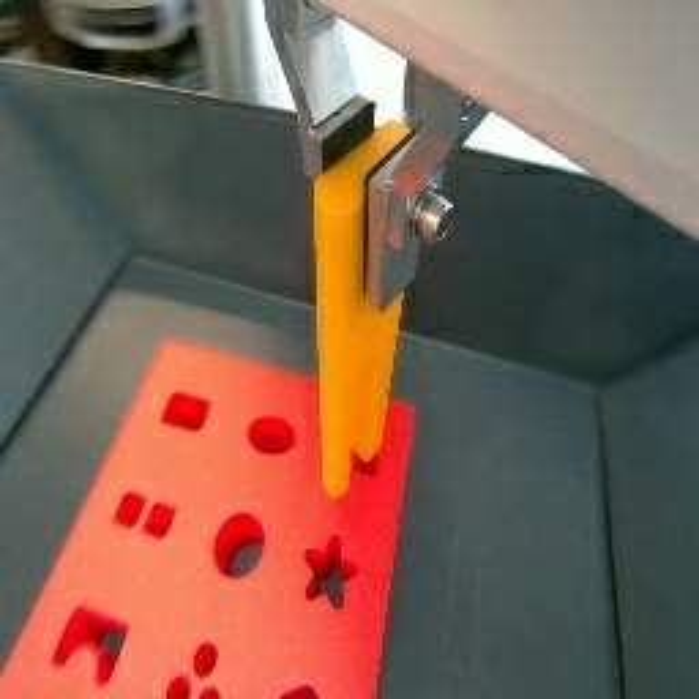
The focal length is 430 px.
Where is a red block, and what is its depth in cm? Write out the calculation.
Location: (208, 558)
Opposite edges: (79, 518), (390, 561)
Size in pixels = sqrt((390 - 79)**2 + (561 - 518)**2) = 314 px
Actual size ~ 22.6 cm
Distance from the camera = focal length * actual size / size in pixels = 430 * 22.6 / 314 = 30.9 cm
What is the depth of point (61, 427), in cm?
39.8
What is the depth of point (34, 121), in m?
0.441
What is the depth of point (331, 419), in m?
0.194
